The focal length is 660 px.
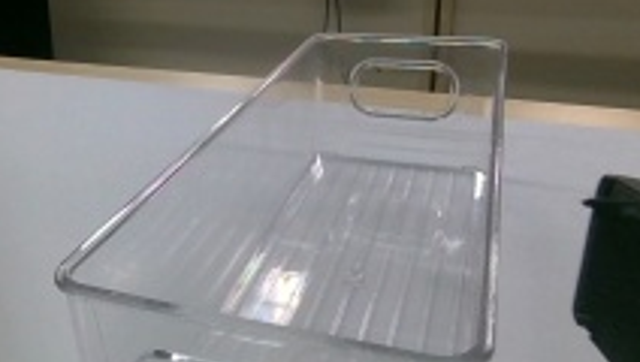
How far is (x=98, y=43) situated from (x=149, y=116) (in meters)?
1.47

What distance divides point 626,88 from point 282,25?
771 millimetres

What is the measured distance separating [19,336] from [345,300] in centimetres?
12.9

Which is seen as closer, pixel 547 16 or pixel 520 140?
pixel 520 140

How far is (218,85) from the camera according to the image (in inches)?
23.28

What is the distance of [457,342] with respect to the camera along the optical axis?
0.818 ft

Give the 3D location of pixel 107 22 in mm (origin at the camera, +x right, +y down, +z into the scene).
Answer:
(-595, -446, 1754)

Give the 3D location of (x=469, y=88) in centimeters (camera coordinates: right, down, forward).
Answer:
(7.5, -4.8, 35.8)

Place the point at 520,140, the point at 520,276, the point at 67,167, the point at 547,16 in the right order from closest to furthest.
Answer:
the point at 520,276, the point at 67,167, the point at 520,140, the point at 547,16

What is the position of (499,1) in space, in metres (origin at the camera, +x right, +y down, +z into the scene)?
(0.383, -0.395, 1.515)

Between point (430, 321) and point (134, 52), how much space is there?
1.67 metres

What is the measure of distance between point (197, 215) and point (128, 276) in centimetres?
5.0

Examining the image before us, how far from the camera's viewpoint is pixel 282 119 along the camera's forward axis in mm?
316

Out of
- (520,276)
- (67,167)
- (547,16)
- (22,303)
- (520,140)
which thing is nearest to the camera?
(22,303)

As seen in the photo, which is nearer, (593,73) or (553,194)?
(553,194)

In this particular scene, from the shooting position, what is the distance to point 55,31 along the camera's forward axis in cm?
180.1

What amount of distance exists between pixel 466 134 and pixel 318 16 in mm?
1297

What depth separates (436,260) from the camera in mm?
298

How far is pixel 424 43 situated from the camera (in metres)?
0.35

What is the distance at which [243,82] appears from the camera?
0.59 meters

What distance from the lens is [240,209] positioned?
27.3cm

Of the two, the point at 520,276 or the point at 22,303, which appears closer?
the point at 22,303

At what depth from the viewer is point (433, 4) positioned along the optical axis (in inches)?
60.70
